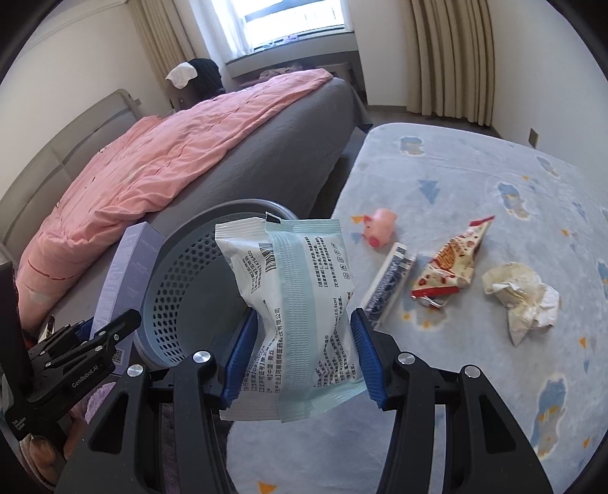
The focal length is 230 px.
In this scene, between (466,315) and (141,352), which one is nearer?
(466,315)

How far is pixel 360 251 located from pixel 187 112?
1.22m

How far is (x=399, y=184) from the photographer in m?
0.31

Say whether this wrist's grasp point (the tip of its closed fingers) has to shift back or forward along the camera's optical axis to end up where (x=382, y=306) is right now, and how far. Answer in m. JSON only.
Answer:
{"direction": "forward", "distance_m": 0.061}

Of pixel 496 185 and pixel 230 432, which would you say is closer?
pixel 230 432

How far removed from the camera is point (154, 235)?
0.20 m

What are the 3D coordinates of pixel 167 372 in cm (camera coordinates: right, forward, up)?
(-5.0, 6.6, -4.3)

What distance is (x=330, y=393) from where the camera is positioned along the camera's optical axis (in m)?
0.10

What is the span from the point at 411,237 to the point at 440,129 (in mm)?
356

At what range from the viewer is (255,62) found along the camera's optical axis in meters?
1.74

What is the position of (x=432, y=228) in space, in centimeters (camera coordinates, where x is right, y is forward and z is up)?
(15.0, 24.5, 3.1)

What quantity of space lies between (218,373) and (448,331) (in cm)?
18.9

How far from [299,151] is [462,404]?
2.102 feet

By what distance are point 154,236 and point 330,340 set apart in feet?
0.65

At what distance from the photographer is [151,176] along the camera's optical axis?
414 mm

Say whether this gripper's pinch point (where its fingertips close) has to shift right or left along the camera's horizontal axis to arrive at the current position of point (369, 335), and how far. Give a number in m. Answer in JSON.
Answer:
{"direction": "right", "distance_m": 0.026}

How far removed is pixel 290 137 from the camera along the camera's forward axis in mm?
560

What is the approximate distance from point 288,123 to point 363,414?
645 millimetres

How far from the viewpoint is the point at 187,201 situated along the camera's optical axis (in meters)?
0.38

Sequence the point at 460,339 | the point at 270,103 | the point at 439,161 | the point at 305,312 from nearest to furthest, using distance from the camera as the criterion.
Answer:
the point at 305,312, the point at 460,339, the point at 439,161, the point at 270,103

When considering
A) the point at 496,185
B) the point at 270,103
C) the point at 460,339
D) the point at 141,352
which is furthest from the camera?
the point at 270,103

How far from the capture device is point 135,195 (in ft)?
1.16

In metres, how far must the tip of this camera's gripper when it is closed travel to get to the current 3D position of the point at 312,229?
0.05

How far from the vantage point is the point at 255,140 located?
501mm

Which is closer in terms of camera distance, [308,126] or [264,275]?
[264,275]

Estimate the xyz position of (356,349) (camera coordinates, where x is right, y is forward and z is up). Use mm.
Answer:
(26, 108, -48)

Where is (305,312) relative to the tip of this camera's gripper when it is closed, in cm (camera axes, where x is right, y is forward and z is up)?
(-0.1, -2.9, 1.1)
